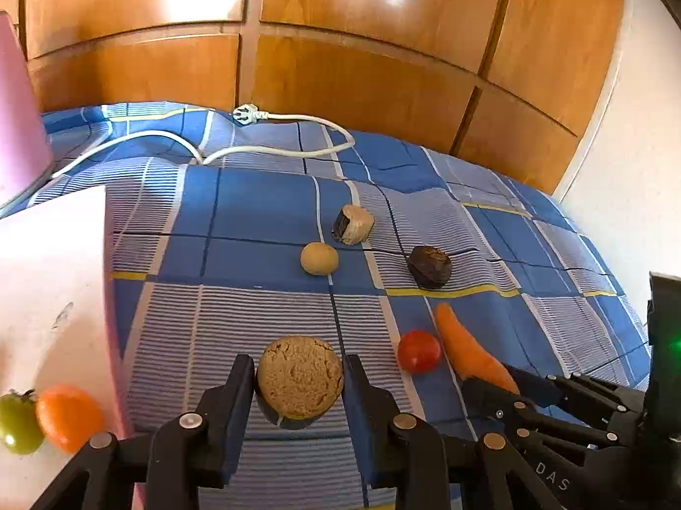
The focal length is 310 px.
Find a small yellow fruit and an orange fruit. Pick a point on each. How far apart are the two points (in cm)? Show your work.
Small yellow fruit: pixel (318, 258), depth ≈ 22.3 cm
Orange fruit: pixel (68, 414), depth ≈ 10.2 cm
Gap in the image plane ≈ 14.5 cm
Depth gap = 22.3 - 10.2 = 12.1 cm
Total distance = √(gap in the image plane² + depth gap²) = √(14.5² + 12.1²) = 18.9 cm
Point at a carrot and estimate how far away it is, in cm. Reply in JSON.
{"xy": [470, 361], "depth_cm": 17.5}
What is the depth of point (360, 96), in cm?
40.3
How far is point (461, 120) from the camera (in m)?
0.43
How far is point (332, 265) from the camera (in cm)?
22.7
